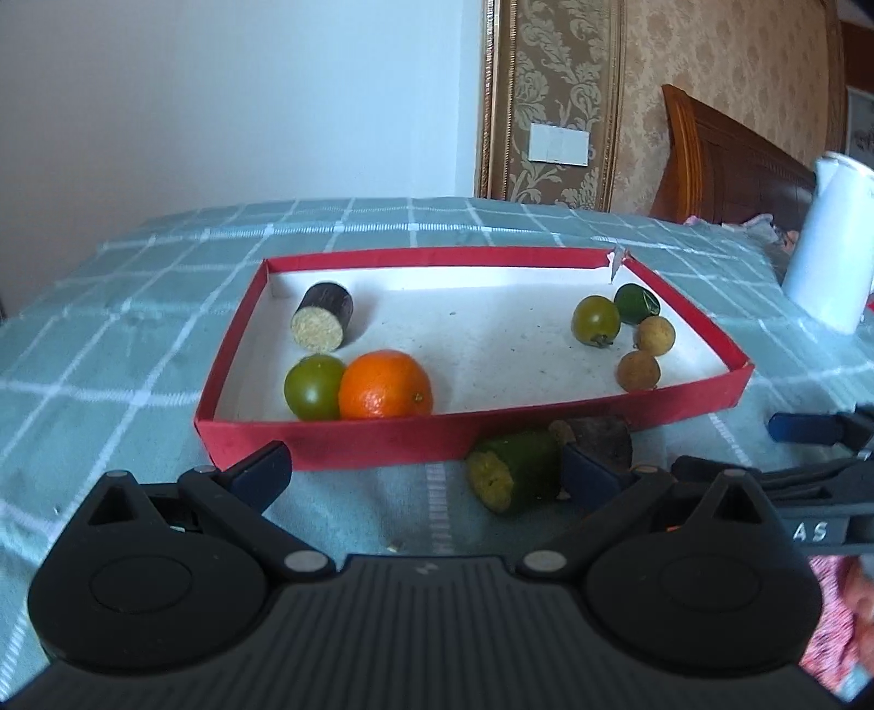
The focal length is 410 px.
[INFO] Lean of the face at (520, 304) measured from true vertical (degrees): 87 deg
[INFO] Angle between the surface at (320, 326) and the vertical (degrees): 1 deg
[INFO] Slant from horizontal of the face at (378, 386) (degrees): 36 deg
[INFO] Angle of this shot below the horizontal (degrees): 34 deg
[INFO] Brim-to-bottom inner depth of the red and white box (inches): 1.3 inches
